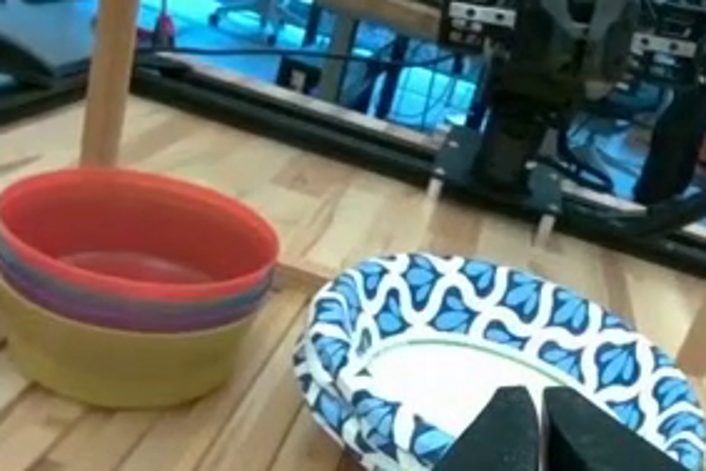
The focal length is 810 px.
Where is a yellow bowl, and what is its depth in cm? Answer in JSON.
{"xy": [111, 367], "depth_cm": 33.7}
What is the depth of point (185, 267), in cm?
41.9
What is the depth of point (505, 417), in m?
0.093
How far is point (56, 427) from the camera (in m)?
0.334
